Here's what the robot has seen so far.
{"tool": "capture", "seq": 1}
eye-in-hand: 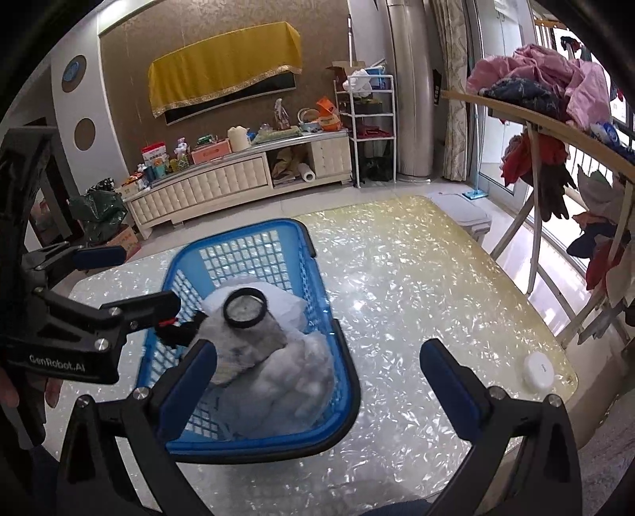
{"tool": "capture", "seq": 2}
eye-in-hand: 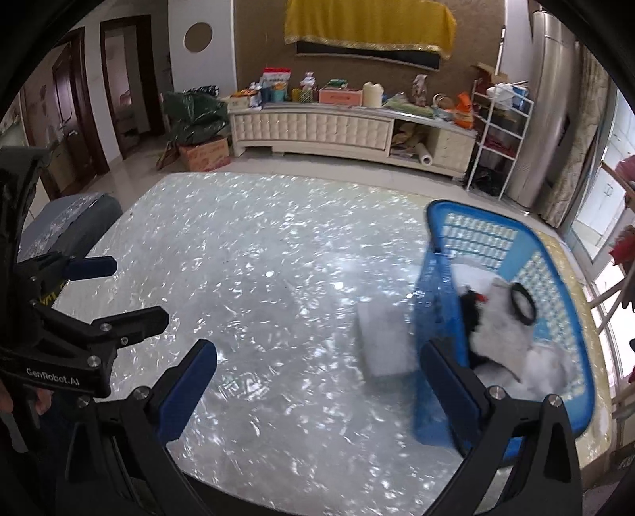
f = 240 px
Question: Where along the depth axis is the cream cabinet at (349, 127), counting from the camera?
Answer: ~132 cm

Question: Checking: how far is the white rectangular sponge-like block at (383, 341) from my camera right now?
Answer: ~24 cm

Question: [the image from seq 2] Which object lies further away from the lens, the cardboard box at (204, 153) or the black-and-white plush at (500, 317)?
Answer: the cardboard box

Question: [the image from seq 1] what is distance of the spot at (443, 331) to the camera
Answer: ~29 cm

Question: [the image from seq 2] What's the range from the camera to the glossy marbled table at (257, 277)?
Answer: ~32 cm

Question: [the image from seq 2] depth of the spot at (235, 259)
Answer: ~35 cm

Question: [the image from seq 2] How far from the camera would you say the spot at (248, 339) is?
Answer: ~26 cm

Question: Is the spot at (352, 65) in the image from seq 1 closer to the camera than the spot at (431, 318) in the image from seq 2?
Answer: no

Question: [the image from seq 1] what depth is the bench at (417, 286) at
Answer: ~35 cm

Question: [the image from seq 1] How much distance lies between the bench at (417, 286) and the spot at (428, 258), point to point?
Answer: ~8 cm

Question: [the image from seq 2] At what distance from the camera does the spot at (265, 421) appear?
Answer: ~20 cm

